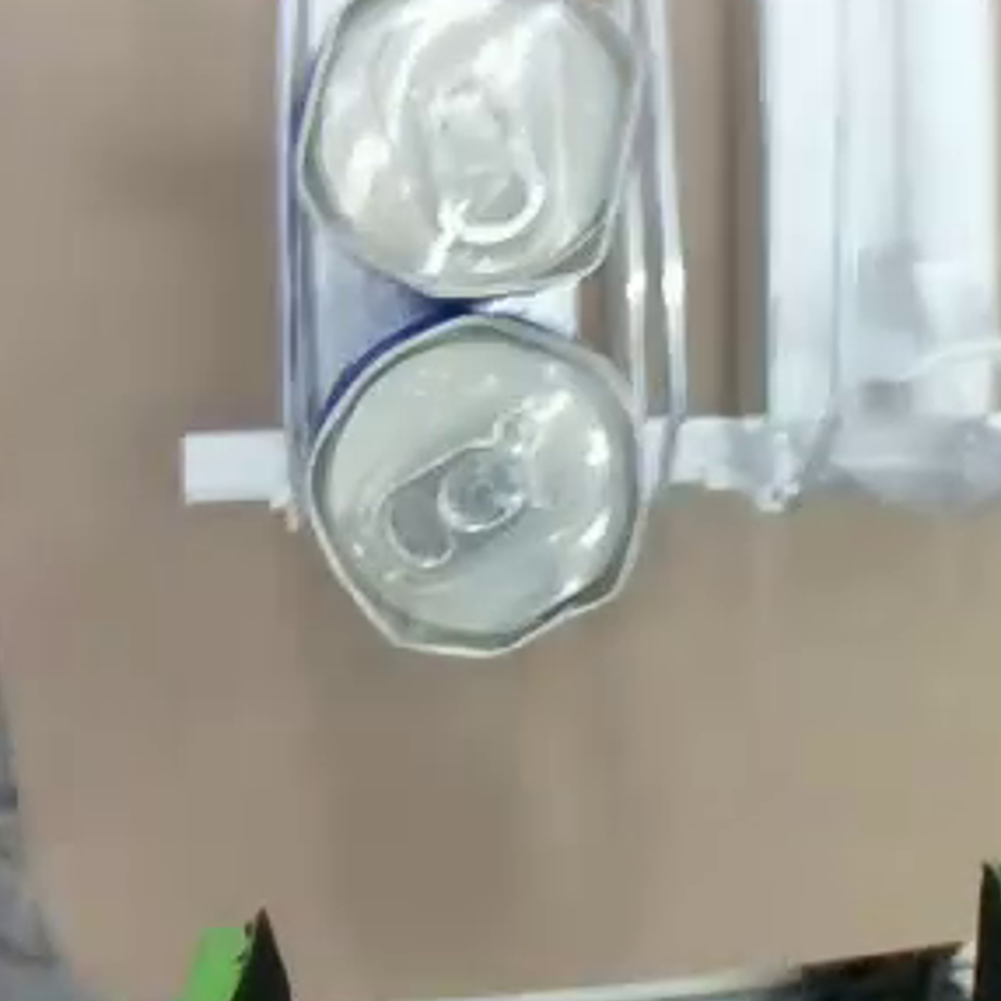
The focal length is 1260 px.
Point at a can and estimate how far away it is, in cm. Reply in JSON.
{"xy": [474, 474], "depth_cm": 18.7}
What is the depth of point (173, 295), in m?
0.304
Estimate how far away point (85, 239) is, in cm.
29.6
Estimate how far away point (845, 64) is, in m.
0.312
